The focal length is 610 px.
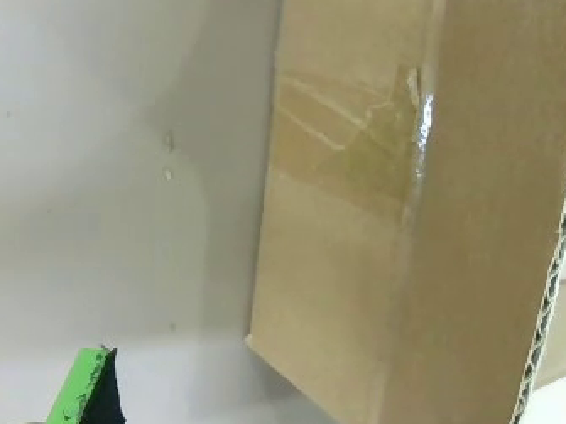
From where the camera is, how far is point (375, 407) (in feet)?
0.756

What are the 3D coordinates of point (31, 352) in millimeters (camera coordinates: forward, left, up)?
(259, 114, -64)

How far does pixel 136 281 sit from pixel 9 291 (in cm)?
6.0

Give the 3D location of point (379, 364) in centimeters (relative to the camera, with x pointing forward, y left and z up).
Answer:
(22.8, -3.7, -5.8)

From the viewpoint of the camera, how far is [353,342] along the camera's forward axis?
24.3 centimetres

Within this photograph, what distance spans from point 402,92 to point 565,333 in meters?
0.261

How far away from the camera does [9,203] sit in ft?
0.782

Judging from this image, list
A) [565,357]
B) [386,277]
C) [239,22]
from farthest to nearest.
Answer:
1. [565,357]
2. [239,22]
3. [386,277]

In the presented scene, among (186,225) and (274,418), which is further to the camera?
(274,418)

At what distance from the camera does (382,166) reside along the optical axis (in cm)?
22.5

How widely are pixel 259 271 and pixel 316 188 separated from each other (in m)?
0.068

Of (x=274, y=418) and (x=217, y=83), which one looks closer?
(x=217, y=83)

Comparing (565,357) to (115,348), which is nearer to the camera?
(115,348)

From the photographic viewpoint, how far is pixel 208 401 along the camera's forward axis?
0.321m

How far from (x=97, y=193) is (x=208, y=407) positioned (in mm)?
138

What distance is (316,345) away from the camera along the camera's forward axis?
0.872ft

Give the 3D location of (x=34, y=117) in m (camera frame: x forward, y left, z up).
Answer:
(0.236, 0.102, 0.039)

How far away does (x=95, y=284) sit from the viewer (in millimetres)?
269

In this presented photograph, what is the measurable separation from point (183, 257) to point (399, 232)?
0.117 m

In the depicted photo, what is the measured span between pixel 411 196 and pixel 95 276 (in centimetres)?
14.6

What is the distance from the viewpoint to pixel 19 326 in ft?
0.831

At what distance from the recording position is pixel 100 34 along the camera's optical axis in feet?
0.796

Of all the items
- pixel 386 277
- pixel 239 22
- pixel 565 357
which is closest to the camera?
pixel 386 277
